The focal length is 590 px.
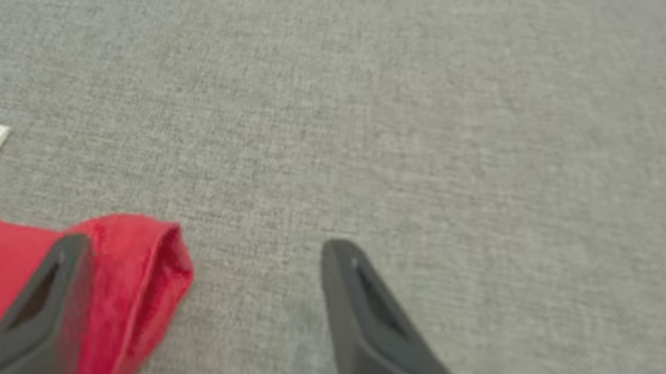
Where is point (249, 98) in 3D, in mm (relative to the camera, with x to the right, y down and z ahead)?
(-23, -25, 162)

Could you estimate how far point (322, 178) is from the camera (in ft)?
0.488

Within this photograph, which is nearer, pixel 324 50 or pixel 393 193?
pixel 393 193

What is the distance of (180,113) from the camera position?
15.3 centimetres

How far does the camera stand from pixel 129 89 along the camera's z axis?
0.156 metres

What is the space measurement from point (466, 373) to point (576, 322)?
30mm

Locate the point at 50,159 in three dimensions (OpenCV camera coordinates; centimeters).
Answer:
(-7.0, -0.8, 13.6)

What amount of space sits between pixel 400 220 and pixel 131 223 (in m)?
0.065

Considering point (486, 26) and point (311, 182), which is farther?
point (486, 26)

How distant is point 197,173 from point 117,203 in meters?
0.021

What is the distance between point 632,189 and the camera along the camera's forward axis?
167 millimetres

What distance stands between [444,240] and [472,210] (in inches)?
0.49

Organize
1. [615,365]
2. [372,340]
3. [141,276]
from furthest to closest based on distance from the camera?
[615,365] → [141,276] → [372,340]

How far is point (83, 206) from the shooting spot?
0.129 metres

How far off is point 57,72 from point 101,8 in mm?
33

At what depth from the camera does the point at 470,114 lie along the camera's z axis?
6.83 inches

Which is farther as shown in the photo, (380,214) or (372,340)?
(380,214)

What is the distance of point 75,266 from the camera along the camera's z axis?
3.43 inches

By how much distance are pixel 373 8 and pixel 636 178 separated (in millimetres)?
91

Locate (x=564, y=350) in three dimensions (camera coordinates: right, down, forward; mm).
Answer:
(48, 35, 133)

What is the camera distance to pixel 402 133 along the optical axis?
164 millimetres

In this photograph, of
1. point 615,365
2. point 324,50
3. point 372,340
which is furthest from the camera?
point 324,50

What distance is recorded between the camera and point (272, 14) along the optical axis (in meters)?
0.188
